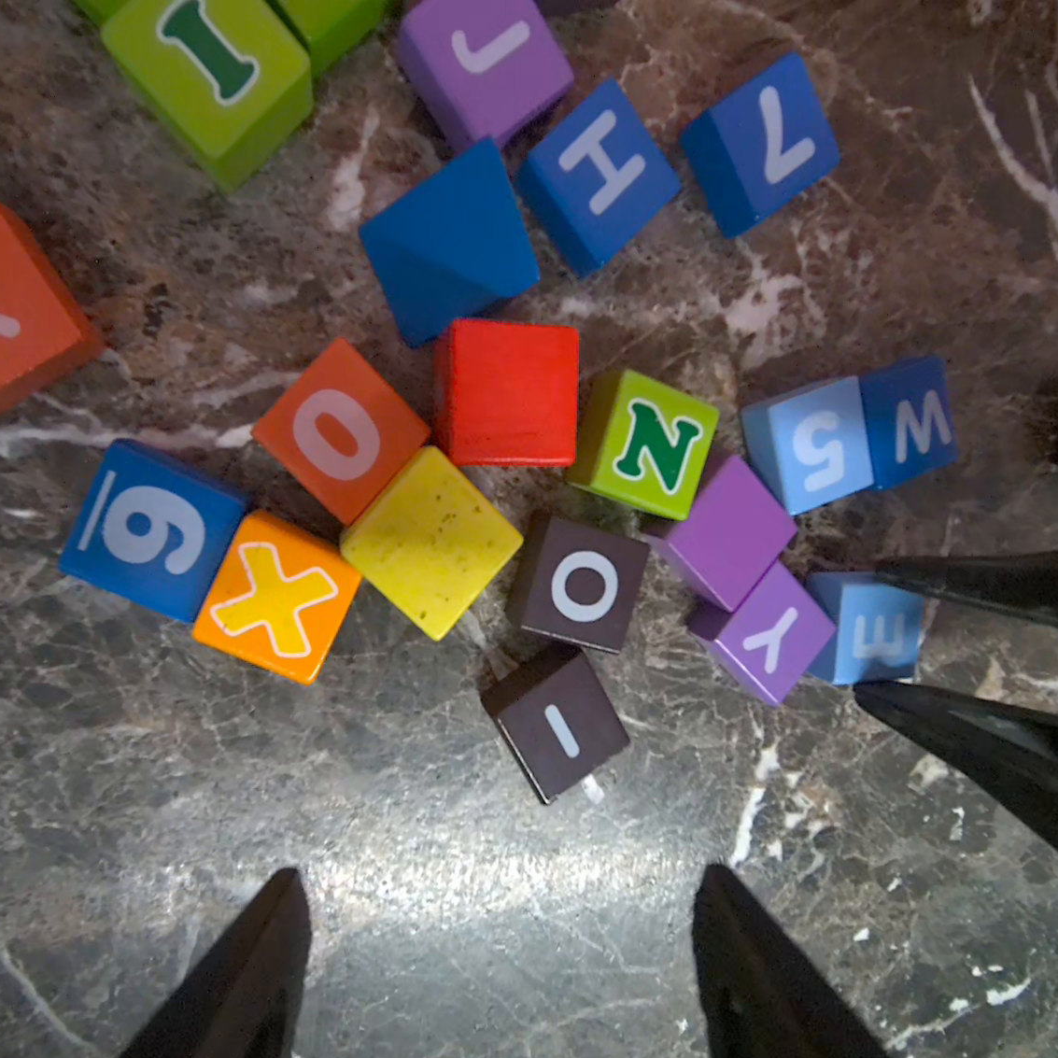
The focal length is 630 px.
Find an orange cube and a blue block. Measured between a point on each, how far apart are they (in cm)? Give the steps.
Orange cube: at (336, 430), depth ≈ 14.4 cm
Blue block: at (598, 176), depth ≈ 15.1 cm
Offset in the image plane ≈ 8.4 cm
Depth offset = 15.1 - 14.4 = 0.7 cm
Straight-line distance = sqrt(offset in the image plane^2 + depth offset^2) = sqrt(8.4^2 + 0.7^2) = 8.4 cm
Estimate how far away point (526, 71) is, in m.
0.144
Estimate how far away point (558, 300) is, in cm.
16.8
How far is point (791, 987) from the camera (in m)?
0.070
